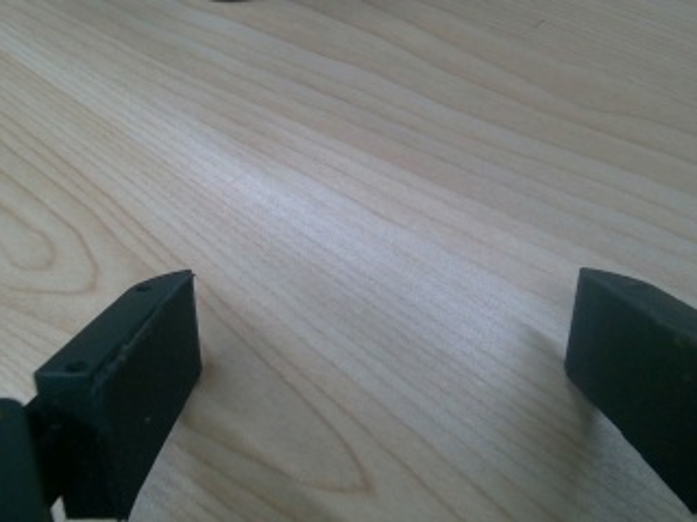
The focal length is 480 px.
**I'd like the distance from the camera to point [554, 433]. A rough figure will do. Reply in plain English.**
The photo places point [554, 433] at a depth of 104 millimeters.

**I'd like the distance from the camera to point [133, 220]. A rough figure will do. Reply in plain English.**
The photo places point [133, 220] at a depth of 132 millimeters.

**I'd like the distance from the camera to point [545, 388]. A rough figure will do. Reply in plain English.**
The photo places point [545, 388] at a depth of 109 millimeters.

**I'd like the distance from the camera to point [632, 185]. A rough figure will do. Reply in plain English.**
The photo places point [632, 185] at a depth of 141 millimeters.

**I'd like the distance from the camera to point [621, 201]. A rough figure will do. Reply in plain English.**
The photo places point [621, 201] at a depth of 138 millimeters.

